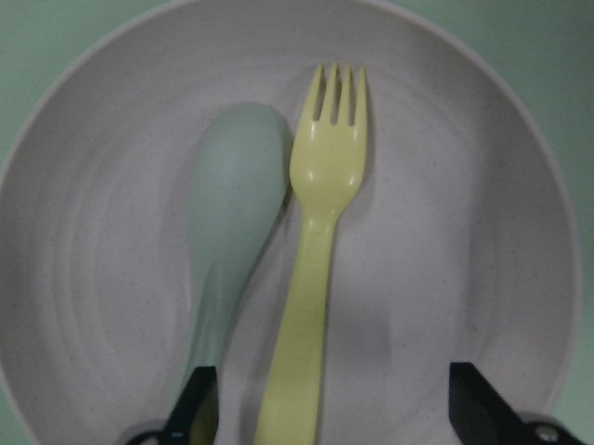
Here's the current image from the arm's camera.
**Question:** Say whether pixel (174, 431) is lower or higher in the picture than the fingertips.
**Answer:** lower

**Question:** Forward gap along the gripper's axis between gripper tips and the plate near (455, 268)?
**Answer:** approximately 0.9 cm

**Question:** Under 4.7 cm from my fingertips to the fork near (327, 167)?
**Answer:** no

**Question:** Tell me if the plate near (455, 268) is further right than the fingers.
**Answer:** yes

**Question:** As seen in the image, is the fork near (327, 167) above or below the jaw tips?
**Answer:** above

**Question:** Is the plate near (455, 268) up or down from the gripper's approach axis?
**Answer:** up

